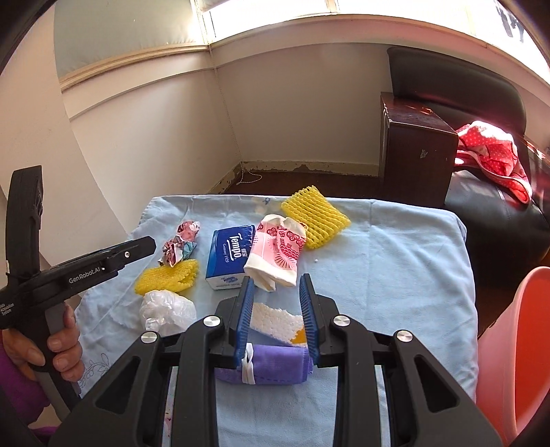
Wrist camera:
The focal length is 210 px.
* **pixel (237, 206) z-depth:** 0.322 m
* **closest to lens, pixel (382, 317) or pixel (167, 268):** pixel (382, 317)
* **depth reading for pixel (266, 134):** 1.278 m
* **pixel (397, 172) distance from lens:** 0.445 m
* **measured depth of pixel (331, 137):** 1.149 m
